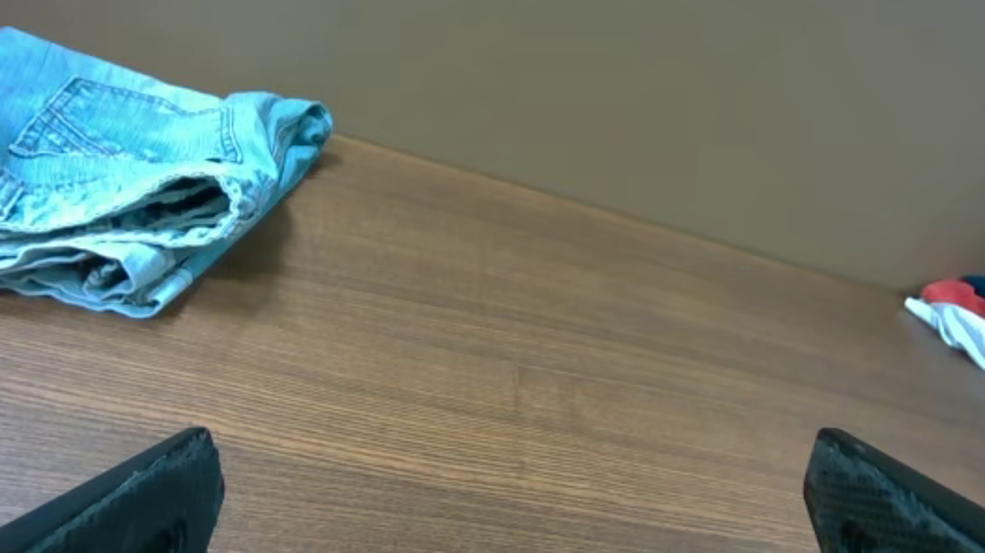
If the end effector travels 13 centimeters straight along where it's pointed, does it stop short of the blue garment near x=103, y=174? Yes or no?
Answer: Yes
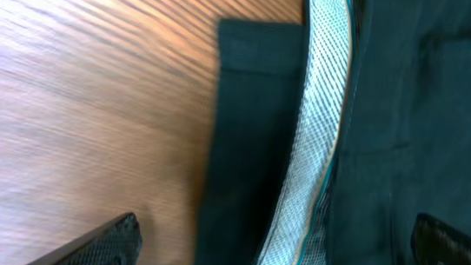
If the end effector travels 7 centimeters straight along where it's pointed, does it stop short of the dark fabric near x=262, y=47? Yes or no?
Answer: No
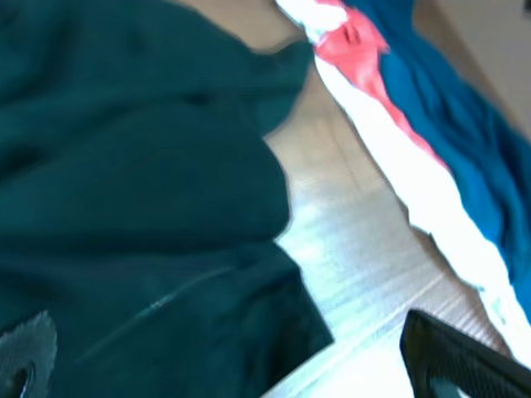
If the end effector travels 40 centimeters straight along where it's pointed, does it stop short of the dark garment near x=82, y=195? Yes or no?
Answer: No
